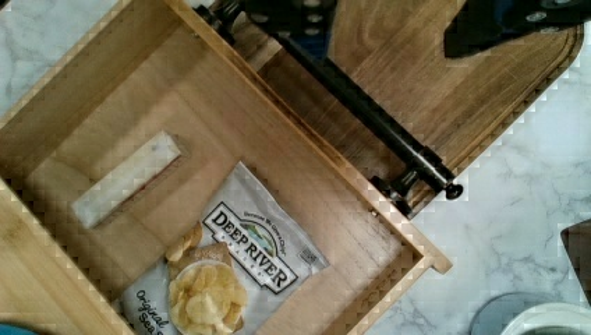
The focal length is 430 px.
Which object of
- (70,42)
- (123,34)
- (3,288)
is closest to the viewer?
(3,288)

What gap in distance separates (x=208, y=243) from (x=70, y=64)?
204 mm

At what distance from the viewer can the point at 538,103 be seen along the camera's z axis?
0.44 metres

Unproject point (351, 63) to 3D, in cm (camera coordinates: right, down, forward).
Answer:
(5.3, -10.6, 45.8)

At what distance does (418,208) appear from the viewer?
43.9 cm

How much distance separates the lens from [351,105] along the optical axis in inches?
15.07

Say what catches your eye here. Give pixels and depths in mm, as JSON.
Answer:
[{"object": "handle", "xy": [370, 122], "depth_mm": 380}, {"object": "small pale bar", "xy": [126, 180], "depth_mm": 419}, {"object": "cutting board", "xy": [445, 105], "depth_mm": 444}, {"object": "chip bag", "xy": [237, 265], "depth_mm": 398}, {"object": "drawer", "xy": [138, 105], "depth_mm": 466}]

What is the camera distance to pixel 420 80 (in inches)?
17.67

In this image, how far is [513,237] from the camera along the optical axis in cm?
43.5

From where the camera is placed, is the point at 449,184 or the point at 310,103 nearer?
the point at 449,184

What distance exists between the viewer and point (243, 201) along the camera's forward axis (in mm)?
418

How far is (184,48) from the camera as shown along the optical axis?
1.537 feet

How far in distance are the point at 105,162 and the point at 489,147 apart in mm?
405

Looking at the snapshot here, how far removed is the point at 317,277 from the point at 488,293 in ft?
0.56

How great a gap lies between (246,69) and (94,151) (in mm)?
211

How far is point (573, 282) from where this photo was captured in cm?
42.7

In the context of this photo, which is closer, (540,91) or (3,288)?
(3,288)

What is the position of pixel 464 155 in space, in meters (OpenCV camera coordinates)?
(0.165, -0.007, 0.437)
